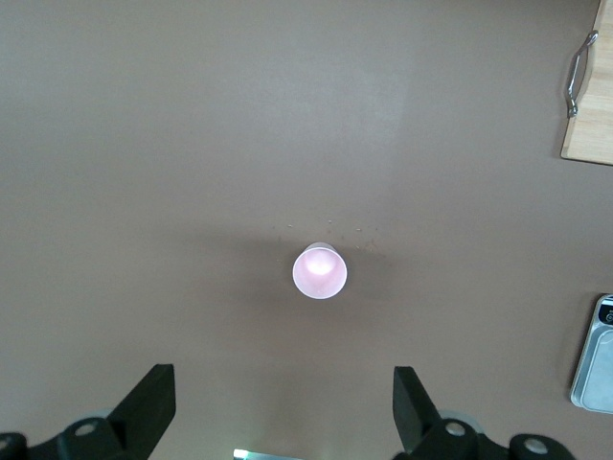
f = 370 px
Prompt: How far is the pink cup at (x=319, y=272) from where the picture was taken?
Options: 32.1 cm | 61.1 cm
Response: 61.1 cm

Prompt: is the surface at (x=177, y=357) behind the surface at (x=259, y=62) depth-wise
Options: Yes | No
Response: Yes

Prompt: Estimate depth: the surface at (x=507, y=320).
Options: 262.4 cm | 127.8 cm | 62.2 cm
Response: 62.2 cm

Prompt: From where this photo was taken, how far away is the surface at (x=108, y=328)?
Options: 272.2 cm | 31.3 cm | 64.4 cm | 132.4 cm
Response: 64.4 cm

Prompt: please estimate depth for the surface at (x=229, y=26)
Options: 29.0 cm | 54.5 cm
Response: 54.5 cm

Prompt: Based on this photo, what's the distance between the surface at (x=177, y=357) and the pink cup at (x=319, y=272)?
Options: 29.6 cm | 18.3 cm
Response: 29.6 cm

